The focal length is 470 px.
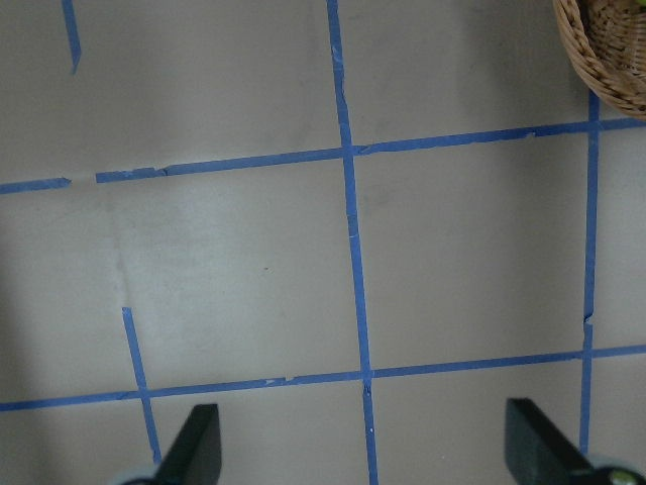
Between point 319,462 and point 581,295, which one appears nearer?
point 581,295

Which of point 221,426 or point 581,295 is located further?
point 221,426

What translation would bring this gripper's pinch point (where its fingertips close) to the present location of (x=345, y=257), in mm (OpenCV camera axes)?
(9, -43, 315)

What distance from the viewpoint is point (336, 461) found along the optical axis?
531 mm

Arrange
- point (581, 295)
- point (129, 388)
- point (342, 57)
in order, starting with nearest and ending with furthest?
point (342, 57)
point (581, 295)
point (129, 388)

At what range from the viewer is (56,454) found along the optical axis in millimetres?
534

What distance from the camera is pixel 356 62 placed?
0.433 m

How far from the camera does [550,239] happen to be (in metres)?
0.469

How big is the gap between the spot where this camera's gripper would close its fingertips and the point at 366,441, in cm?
40.1

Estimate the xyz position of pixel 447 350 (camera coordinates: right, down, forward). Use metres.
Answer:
(0.130, 0.114, 0.498)

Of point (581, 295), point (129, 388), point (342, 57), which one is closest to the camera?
point (342, 57)

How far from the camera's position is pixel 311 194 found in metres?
0.461

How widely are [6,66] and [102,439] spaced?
0.401 metres

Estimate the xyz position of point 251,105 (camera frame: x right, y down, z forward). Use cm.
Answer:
(-6.9, -12.9, 44.3)

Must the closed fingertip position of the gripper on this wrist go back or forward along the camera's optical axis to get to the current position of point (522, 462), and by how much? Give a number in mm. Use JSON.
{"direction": "back", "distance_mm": 27}

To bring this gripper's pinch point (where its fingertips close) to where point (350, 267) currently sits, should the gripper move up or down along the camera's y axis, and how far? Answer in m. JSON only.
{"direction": "up", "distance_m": 0.032}

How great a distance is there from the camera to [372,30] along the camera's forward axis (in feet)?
1.399

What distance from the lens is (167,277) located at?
1.585 feet

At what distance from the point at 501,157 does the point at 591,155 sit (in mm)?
87

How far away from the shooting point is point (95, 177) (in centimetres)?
46.1

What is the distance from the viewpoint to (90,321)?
49.6cm

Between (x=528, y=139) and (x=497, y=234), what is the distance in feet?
0.312

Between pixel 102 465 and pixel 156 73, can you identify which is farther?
pixel 102 465

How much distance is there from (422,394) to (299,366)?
0.137 meters

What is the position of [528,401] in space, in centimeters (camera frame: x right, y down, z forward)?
(6.1, 4.8, 14.1)

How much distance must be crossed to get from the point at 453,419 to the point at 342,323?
0.548 feet

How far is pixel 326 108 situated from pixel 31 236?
32.4 cm
